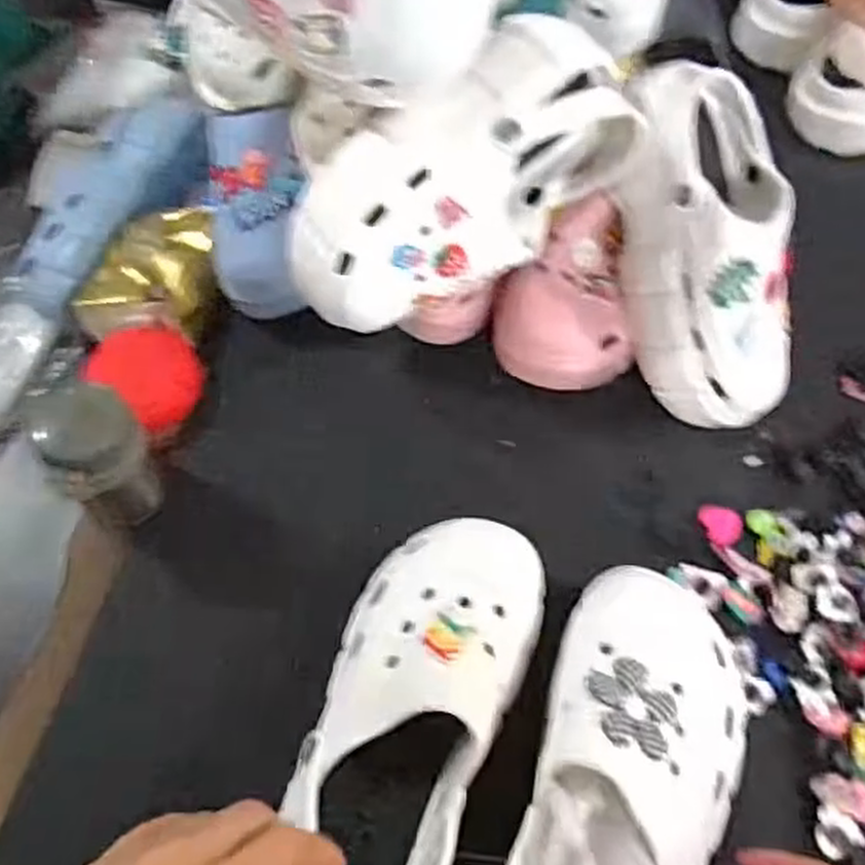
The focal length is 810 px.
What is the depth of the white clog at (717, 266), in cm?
57.1
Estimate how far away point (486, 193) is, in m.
0.525
